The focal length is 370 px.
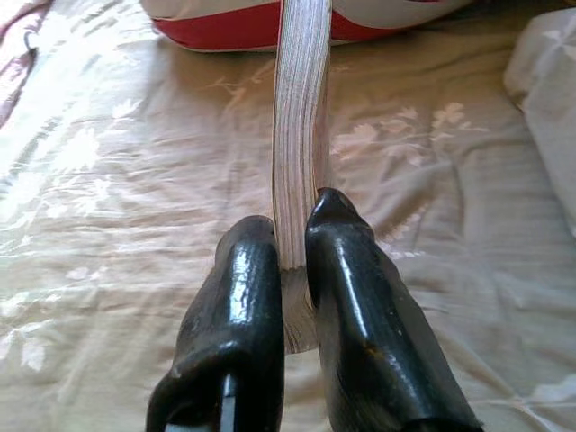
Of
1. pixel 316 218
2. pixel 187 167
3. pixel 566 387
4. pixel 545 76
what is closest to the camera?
pixel 316 218

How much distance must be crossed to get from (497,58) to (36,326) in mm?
676

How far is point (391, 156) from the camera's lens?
0.455 meters

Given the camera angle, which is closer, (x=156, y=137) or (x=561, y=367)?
(x=561, y=367)

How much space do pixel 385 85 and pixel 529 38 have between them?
0.178 meters

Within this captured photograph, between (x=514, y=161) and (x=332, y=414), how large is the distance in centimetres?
44.0

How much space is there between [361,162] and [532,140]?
0.198 m

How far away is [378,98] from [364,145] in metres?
0.091

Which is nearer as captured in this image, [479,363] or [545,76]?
[479,363]

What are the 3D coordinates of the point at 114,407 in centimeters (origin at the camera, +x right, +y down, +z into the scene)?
(-16.1, 18.3, 33.9)

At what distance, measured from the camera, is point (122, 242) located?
1.472 feet

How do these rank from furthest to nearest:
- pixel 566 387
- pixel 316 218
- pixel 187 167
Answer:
pixel 187 167 → pixel 566 387 → pixel 316 218

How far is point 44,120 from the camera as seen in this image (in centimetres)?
62.3

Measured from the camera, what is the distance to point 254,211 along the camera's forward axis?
44.1 centimetres

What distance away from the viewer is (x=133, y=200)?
0.486 m

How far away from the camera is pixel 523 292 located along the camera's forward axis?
332 mm

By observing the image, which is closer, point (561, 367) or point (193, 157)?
point (561, 367)

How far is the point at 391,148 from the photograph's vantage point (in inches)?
18.16

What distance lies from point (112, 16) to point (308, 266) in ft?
3.083

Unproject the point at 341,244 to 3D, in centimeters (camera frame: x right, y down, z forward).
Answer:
(1.1, 0.6, 6.9)

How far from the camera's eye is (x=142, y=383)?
34.7 centimetres

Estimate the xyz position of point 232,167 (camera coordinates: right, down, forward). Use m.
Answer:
(-0.071, -0.061, 0.488)

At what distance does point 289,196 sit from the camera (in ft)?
0.270
